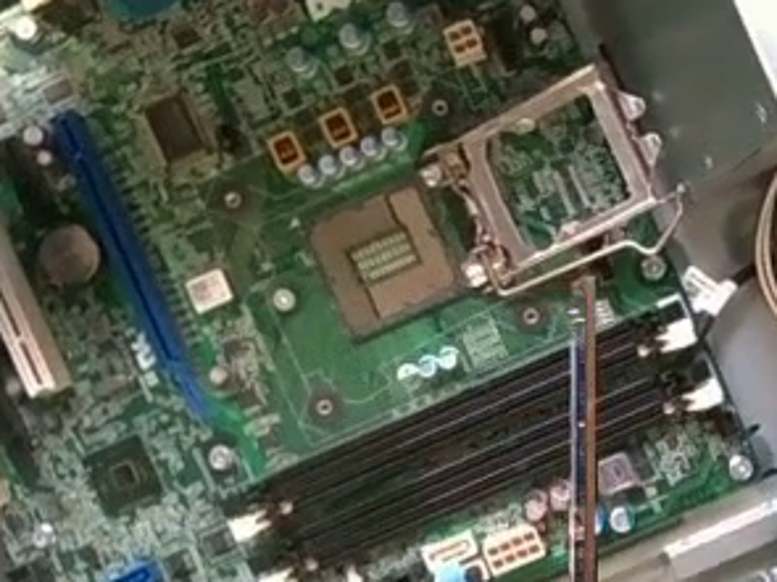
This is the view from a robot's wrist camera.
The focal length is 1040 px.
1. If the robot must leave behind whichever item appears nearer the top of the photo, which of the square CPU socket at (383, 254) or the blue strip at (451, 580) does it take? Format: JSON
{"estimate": "the blue strip"}
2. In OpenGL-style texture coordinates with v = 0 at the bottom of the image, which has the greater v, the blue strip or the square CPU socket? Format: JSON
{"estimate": "the square CPU socket"}
